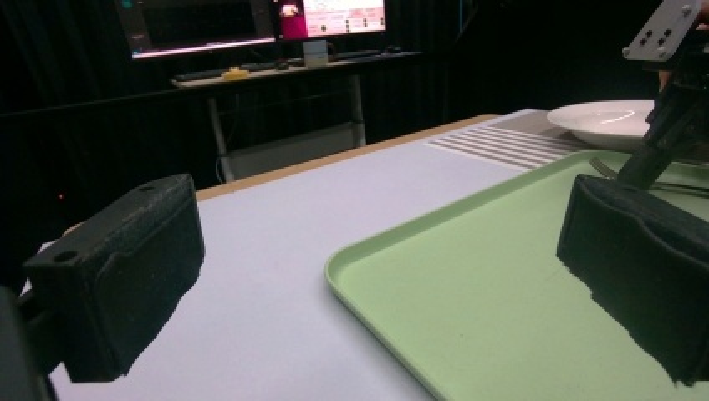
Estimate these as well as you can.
> Check which of the tines located at (604, 166) and the surface at (231, 308) is farther from the camera.
tines located at (604, 166)
> Check which of the surface at (413, 101) and the surface at (261, 111) is farther from the camera.
surface at (413, 101)
> Check which of the surface at (313, 350) and the surface at (283, 52) is farther from the camera.
surface at (283, 52)
> Check which of the surface at (484, 341) and the surface at (209, 57) is farther from the camera.
surface at (209, 57)
> Find the distance between the surface at (283, 52) and the surface at (484, 341). (Unit: centimetres) Digits only.
169.5
> Estimate how far the surface at (313, 350) lies from the tines located at (604, 166) in the physical scene. (Unit: centimetres) Digits only.
39.4
